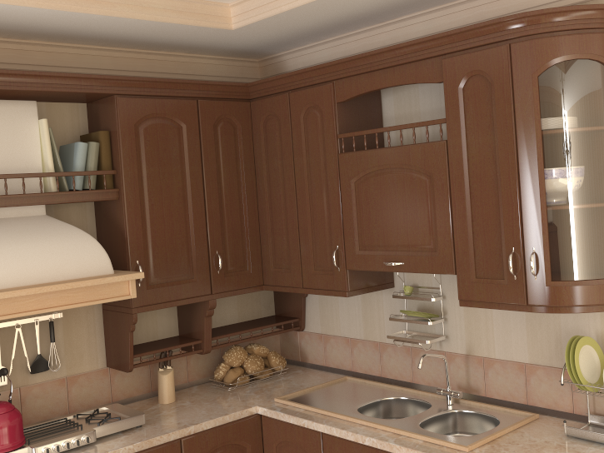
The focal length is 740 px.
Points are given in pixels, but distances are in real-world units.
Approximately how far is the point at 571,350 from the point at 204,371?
1.94m

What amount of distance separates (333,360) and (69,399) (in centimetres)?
127

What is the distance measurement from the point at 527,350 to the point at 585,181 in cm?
81

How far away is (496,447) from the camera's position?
255 cm

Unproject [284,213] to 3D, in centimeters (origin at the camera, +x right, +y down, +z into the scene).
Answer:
(-8, -6, 354)

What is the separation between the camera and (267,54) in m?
3.88

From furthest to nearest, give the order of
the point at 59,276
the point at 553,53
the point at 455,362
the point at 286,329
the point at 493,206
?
the point at 286,329 → the point at 455,362 → the point at 59,276 → the point at 493,206 → the point at 553,53

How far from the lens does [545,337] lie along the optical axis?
2.84m

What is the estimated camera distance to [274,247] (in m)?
3.62

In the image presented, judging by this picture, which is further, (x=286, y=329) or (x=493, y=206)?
(x=286, y=329)

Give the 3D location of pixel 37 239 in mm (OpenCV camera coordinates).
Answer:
(-1039, 49, 2982)

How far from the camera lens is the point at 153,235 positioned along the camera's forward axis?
332 cm

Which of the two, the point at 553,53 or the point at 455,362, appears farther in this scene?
the point at 455,362

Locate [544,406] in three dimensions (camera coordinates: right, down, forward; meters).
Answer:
(0.95, 0.70, 2.86)

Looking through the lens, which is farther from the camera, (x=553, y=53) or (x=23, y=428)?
(x=23, y=428)

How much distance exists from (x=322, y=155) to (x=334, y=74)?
364 millimetres

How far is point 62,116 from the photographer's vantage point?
3.36 metres

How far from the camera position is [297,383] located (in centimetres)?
363

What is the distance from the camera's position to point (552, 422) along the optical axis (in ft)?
9.01

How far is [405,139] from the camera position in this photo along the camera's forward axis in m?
3.30

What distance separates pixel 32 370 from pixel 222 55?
1.77 metres

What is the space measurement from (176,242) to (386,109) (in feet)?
3.73

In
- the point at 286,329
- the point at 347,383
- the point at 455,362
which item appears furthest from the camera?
the point at 286,329
